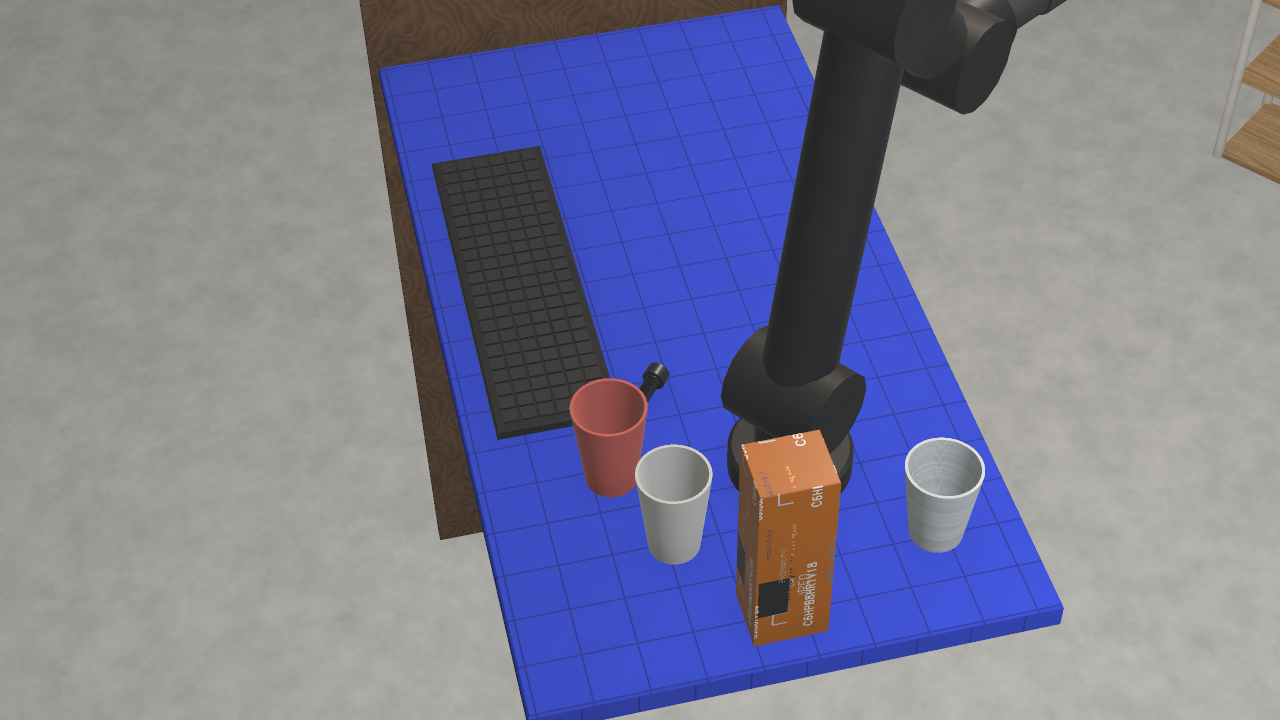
How far away does the box at pixel column 786, row 536 sit from the point where this was shot, in m?
1.74
Taking depth into account, what's the distance between the box at pixel column 786, row 536 and the keyboard at pixel column 519, row 288, in m?
0.55
camera to the cup at pixel column 674, row 484 distance pls
Measure in m.
1.91
Distance from pixel column 954, row 355 to the cup at pixel column 674, row 484, in m?
1.58
Depth to the keyboard at pixel column 519, row 288, please. Measure in m.
2.16
